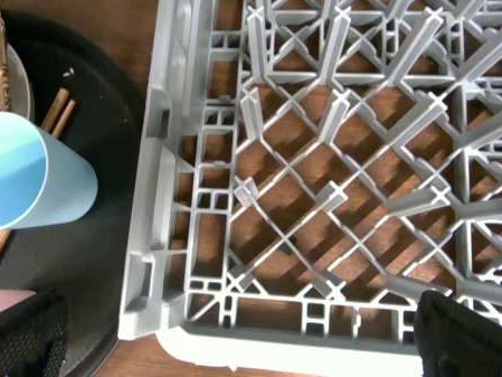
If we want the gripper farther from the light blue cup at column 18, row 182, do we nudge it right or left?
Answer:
right
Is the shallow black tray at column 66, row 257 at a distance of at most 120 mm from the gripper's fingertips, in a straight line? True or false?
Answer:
false
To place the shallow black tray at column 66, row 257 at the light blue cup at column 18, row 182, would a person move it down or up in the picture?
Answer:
up
